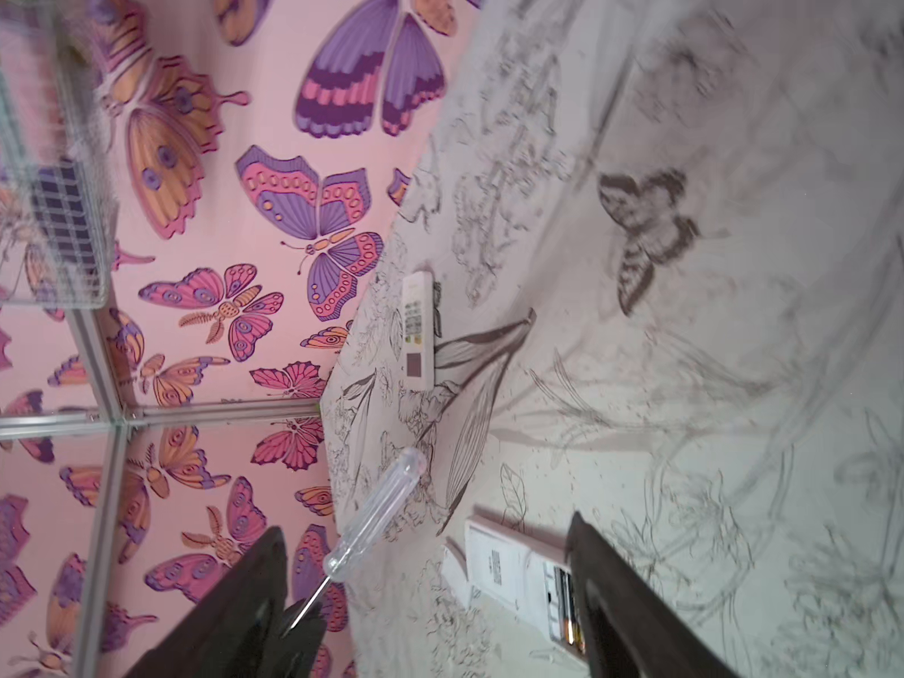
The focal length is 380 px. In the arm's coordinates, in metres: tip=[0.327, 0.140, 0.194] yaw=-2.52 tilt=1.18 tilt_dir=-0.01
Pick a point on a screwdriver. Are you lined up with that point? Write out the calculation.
Screwdriver: pixel (374, 520)
Spot straight below the gripper: (768, 464)
Error right in the picture ≈ -0.104 m
Error up in the picture ≈ -0.029 m
Picture right, in the arm's axes = (cos(yaw), sin(yaw)) = (cos(-2.52), sin(-2.52)) = (-0.813, -0.582)
Picture up, in the arm's axes = (-sin(yaw), cos(yaw)) = (0.582, -0.813)
Move = error right × picture right + error up × picture up = -0.104 × (-0.813, -0.582) + (-0.029) × (0.582, -0.813) = (0.068, 0.084) m
New position = tip + move = (0.327, 0.140) + (0.068, 0.084) = (0.395, 0.224) m
Distance to move = √(0.068² + 0.084²) = 0.108 m
Lined up (within 0.02 m)? 0.108 ≥ 0.02, so no
